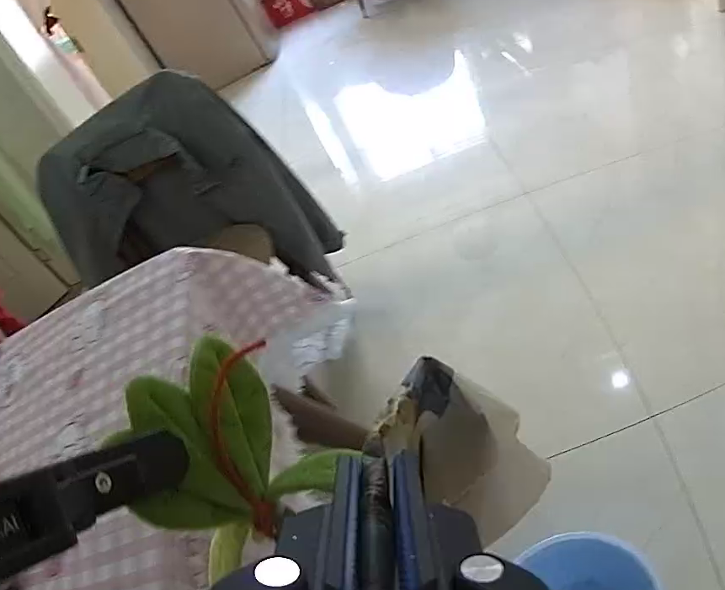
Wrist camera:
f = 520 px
Operator: Does the gap between the lens and the spot at pixel [390, 227] exceed 1 m?
Robot: Yes.
Operator: From the camera, how far is the spot at pixel [52, 17] (m)? A rough figure will do.
Robot: 2.0 m.
Operator: Between the spot at pixel [390, 227] and the spot at pixel [300, 344], how far is it (m)? A rough figure will do.
Robot: 1.0 m.
Operator: Give me the range from the camera to the spot at pixel [706, 193]. [m] A rough figure will do.
Robot: 1.2 m.
Operator: What's the depth of the spot at pixel [603, 436] in this frame (m)? A rough figure will do.
Robot: 0.9 m.
Operator: The spot at pixel [538, 218] — depth (m)? A rough figure will do.
Robot: 1.4 m.
Operator: Which one is closer to the lens, the spot at pixel [344, 24] or the spot at pixel [300, 344], in this image?
Robot: The spot at pixel [300, 344].
